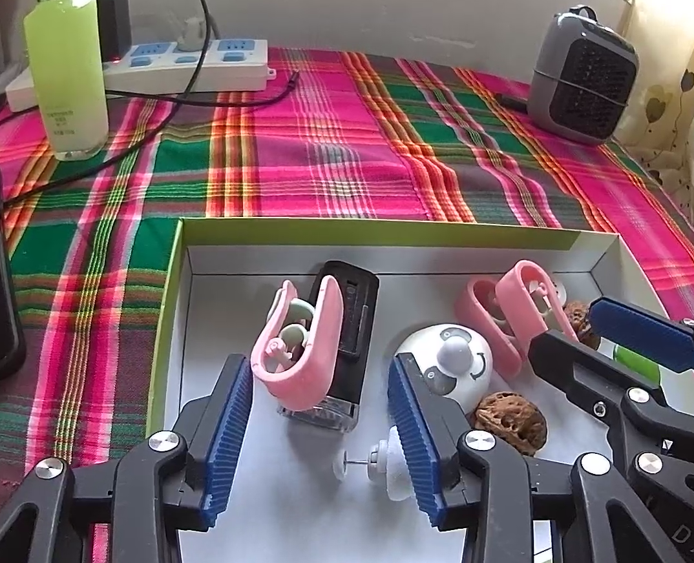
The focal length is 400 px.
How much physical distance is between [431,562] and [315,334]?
9.4cm

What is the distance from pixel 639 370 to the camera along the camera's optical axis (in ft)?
0.477

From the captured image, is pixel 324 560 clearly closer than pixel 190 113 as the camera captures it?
Yes

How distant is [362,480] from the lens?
0.131 meters

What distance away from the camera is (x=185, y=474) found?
0.071m

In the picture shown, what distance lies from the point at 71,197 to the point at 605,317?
28.9 centimetres

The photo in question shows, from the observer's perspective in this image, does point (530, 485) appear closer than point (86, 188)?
Yes

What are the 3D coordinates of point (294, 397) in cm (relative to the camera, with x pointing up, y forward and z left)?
(-3.4, 11.2, 1.5)

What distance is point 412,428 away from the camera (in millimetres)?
91

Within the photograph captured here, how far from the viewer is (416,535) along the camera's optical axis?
0.394 ft

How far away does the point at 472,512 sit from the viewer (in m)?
0.067

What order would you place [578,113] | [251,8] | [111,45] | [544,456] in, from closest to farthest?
[544,456]
[111,45]
[578,113]
[251,8]

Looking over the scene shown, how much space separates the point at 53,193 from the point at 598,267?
344 mm

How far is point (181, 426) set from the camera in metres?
0.083

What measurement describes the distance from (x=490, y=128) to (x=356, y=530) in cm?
33.7

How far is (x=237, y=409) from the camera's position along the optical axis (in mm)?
98

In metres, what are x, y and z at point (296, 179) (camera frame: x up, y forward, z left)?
(0.061, 0.230, 0.030)

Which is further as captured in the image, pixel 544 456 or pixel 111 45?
pixel 111 45

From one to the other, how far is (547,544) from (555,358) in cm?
8.0

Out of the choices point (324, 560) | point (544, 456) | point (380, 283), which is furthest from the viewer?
point (380, 283)

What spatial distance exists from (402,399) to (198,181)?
17.5cm

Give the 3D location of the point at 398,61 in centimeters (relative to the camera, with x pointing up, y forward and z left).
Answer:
(25.3, 40.6, -6.3)

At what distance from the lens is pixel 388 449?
0.117 m
